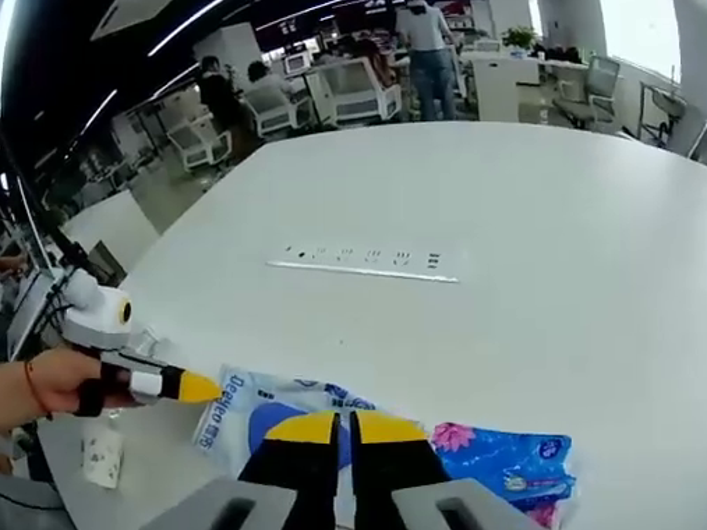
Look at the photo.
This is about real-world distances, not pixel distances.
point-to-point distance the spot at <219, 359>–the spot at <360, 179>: 44 cm
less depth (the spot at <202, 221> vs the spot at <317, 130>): the spot at <202, 221>
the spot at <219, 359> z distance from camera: 34 cm
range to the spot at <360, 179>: 59 cm
